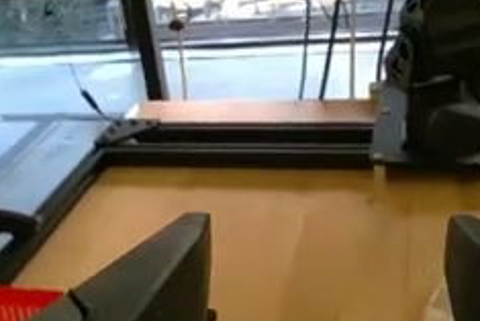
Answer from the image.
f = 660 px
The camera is 36.3 cm above the tabletop.
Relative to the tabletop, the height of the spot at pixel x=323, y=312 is 0.0 cm.
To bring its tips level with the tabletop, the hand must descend 29.4 cm.
